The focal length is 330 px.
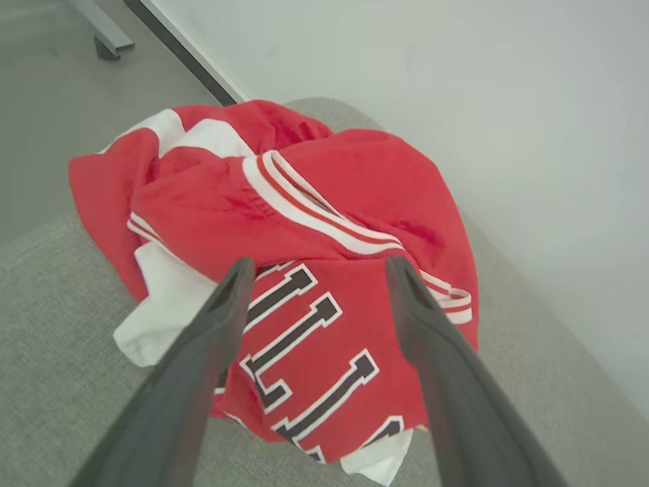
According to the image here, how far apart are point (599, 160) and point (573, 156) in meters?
0.031

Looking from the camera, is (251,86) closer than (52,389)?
No

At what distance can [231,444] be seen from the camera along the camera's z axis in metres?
0.181

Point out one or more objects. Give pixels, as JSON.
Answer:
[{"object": "red garment", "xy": [317, 196]}]

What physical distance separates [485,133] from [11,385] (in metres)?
0.565

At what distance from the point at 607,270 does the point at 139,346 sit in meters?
0.639

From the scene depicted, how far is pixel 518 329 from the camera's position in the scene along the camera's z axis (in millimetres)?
372

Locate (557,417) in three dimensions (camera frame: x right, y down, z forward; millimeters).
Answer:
(243, 181, 325)

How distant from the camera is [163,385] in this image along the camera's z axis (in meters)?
0.063

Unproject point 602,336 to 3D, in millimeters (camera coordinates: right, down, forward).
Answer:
(496, 166, 563)

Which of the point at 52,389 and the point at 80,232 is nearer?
the point at 52,389

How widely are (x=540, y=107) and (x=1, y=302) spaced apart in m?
0.581

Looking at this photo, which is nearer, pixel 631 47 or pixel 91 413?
pixel 91 413

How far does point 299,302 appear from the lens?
0.159 metres

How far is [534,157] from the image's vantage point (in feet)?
1.534

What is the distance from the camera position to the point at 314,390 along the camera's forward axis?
0.477ft

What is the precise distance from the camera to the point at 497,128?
471 mm

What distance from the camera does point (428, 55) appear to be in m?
0.460
